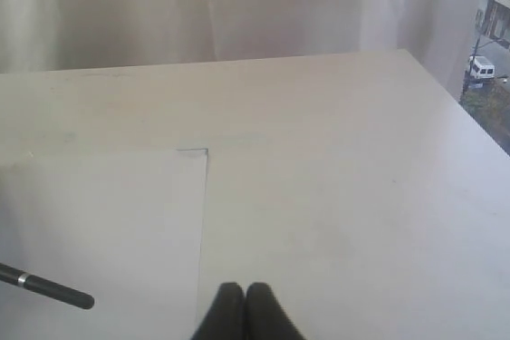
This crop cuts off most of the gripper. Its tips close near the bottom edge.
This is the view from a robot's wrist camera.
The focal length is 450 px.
Operator: my fingertips and the brush located at [30, 282]: how far apart? Give it in metres.
Robot: Approximately 0.201 metres
